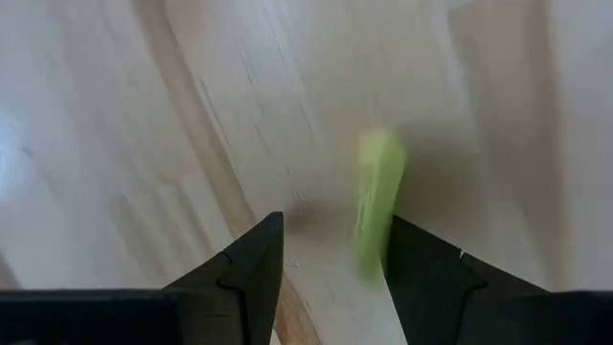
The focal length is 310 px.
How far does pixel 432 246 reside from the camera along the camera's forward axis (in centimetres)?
7.8

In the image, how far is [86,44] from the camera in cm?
10.5

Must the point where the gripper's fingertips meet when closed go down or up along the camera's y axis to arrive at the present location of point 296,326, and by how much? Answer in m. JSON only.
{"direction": "down", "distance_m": 0.041}

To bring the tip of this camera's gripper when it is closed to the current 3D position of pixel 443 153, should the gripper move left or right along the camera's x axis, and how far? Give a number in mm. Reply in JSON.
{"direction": "right", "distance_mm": 37}

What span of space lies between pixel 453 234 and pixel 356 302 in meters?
0.045

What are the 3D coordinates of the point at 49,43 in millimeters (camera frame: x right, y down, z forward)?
(-89, -45, 105)

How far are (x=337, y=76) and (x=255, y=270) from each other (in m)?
0.069

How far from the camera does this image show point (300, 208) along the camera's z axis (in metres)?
0.113

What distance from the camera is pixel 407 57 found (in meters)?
0.102

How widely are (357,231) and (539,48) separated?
0.086 metres

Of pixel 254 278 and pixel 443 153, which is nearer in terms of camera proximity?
pixel 254 278

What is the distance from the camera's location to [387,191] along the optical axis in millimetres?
108

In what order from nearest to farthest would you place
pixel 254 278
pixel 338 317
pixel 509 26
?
1. pixel 254 278
2. pixel 509 26
3. pixel 338 317

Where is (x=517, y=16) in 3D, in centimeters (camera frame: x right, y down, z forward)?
(6.7, -5.1, 9.9)

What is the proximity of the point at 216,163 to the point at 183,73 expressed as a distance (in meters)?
0.033

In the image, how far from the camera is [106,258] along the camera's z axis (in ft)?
0.392

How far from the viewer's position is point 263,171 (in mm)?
111

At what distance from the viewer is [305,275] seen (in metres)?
0.118

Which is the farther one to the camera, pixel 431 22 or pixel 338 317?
pixel 338 317

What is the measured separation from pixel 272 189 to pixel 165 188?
0.130ft

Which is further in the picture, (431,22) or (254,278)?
(431,22)

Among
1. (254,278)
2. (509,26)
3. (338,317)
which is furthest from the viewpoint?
(338,317)

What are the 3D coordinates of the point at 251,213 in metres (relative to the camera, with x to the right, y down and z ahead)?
(-0.021, 0.014, 0.114)

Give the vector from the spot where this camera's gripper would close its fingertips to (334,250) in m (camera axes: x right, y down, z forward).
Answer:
(0.000, 0.009, 0.006)

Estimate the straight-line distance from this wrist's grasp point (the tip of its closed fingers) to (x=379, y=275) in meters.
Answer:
0.025

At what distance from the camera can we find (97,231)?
11.7cm

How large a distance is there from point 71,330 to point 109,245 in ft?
0.320
